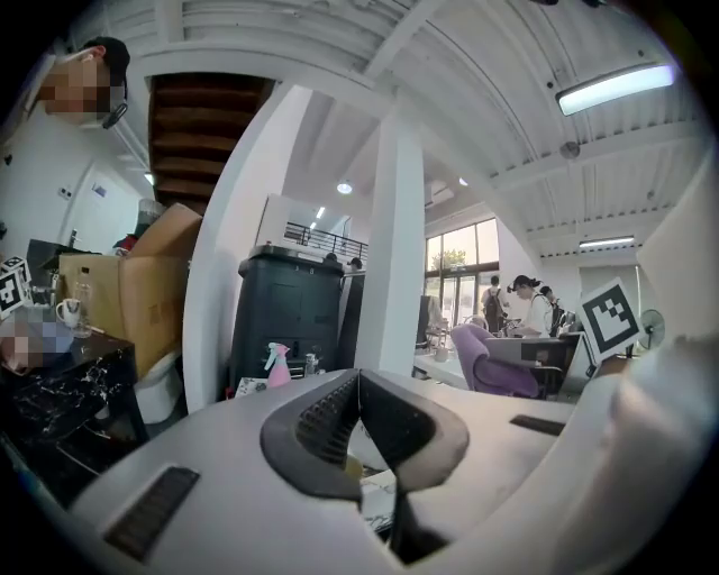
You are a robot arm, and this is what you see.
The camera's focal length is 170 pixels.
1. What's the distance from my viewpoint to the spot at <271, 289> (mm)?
733
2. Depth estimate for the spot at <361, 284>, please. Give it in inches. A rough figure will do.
46
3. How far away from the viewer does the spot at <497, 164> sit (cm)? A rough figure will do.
142
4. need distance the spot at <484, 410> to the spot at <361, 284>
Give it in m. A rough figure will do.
1.12
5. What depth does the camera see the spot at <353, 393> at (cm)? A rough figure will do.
10
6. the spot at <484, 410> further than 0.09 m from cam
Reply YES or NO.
NO
